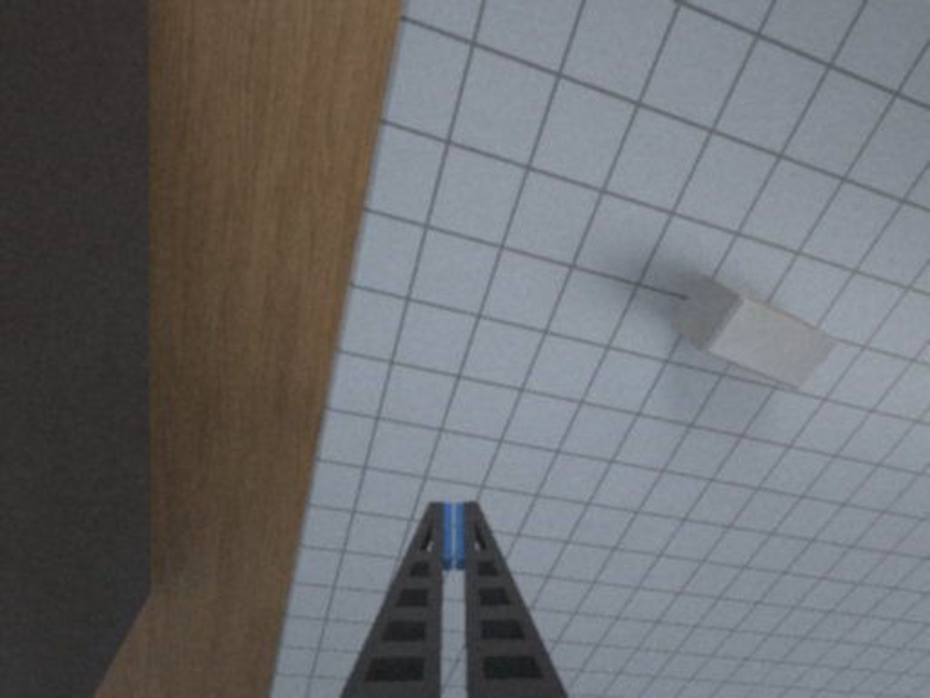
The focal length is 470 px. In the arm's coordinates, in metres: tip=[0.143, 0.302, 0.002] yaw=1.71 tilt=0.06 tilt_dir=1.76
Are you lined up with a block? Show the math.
Block: at (752, 333)
Going straight down, the gripper lands at: (444, 396)
Error right in the picture ≈ 0.109 m
Error up in the picture ≈ 0.039 m
Picture right, in the arm's axes = (cos(yaw), sin(yaw)) = (cos(1.71), sin(1.71)) = (-0.139, 0.990)
Picture up, in the arm's axes = (-sin(yaw), cos(yaw)) = (-0.990, -0.139)
Move = error right × picture right + error up × picture up = 0.109 × (-0.139, 0.990) + 0.039 × (-0.990, -0.139) = (-0.054, 0.102) m
Target = tip + move = (0.143, 0.302) + (-0.054, 0.102) = (0.089, 0.404) m
Distance to move = √((-0.054)² + 0.102²) = 0.115 m
Lined up (within 0.02 m)? 0.115 ≥ 0.02, so no
